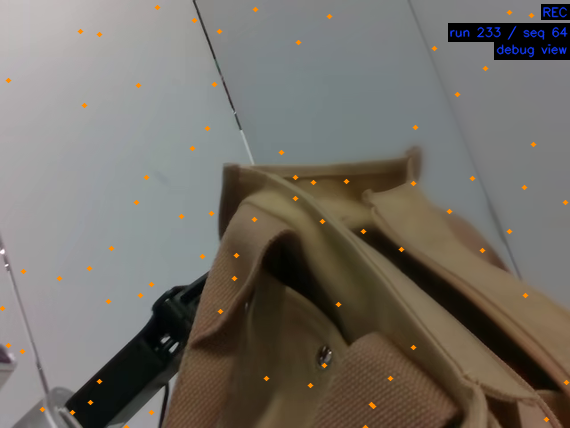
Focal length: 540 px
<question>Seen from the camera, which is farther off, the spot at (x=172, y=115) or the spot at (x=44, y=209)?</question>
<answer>The spot at (x=172, y=115) is further.</answer>
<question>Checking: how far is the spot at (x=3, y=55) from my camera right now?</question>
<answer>The camera is 0.748 m from the spot at (x=3, y=55).</answer>
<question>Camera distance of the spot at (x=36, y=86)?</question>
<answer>Maybe 0.762 m.</answer>
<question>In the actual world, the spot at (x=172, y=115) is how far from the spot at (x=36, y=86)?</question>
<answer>I'd say 0.199 m.</answer>
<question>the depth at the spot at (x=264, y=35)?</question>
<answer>Maybe 0.831 m.</answer>
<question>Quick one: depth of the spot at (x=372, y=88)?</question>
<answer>It's about 0.672 m away.</answer>
